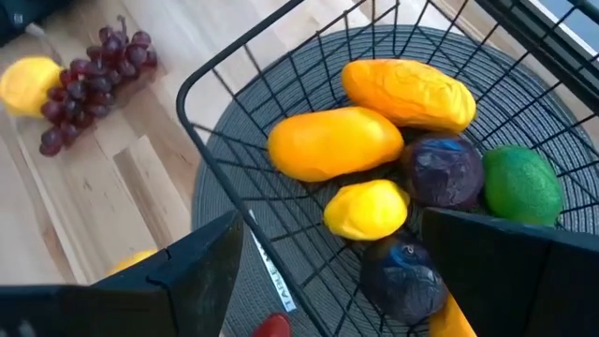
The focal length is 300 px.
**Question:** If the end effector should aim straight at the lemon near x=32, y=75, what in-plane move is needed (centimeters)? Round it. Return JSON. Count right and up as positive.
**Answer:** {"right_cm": -29, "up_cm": 4}

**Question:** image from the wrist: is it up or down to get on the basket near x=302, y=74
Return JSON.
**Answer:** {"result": "up"}

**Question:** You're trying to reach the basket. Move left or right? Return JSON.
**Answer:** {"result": "left"}

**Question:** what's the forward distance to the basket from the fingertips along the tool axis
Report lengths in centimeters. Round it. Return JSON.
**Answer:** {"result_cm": 22}

